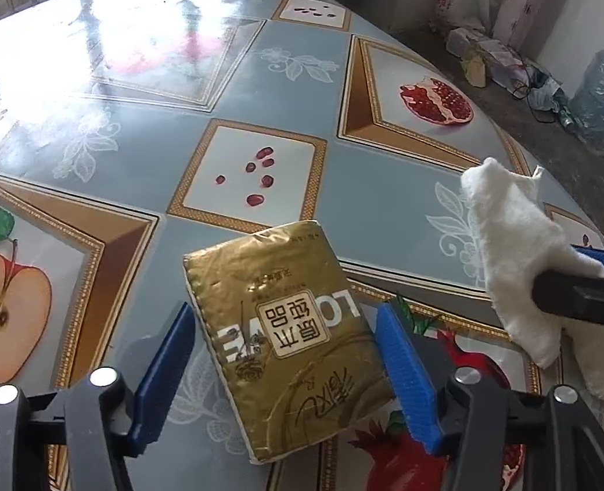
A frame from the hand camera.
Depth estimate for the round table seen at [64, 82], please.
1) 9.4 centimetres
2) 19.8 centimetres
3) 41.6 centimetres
2) 19.8 centimetres

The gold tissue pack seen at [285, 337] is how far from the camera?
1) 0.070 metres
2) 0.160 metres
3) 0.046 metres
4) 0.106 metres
4) 0.106 metres

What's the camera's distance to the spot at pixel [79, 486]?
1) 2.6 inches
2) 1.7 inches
2) 1.7 inches

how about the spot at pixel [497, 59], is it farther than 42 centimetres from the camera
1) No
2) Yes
2) Yes

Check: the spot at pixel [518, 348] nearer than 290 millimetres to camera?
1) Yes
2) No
1) Yes

